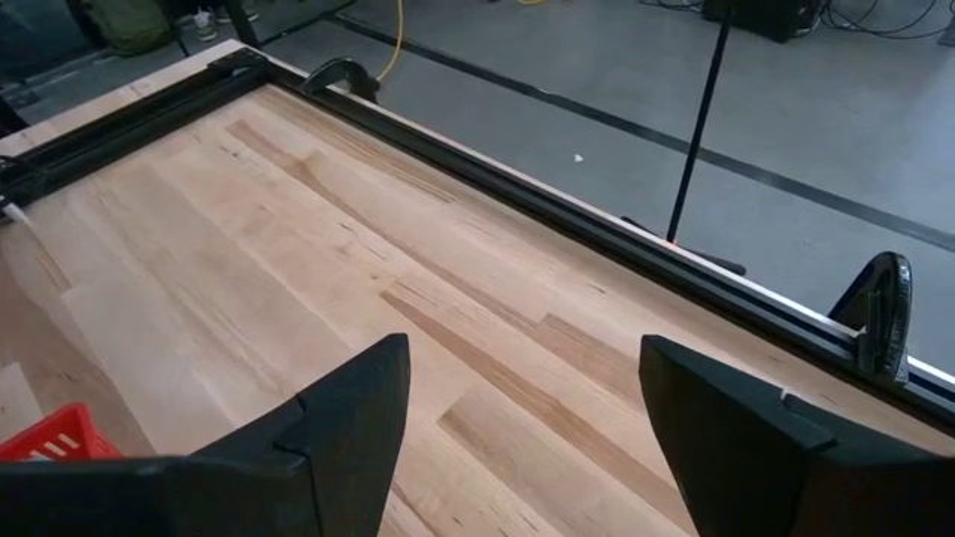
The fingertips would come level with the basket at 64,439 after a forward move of 127 millimetres.
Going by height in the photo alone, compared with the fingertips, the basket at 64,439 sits lower.
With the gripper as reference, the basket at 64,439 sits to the left.
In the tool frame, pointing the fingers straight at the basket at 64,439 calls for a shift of 253 millimetres to the left and 132 millimetres down.
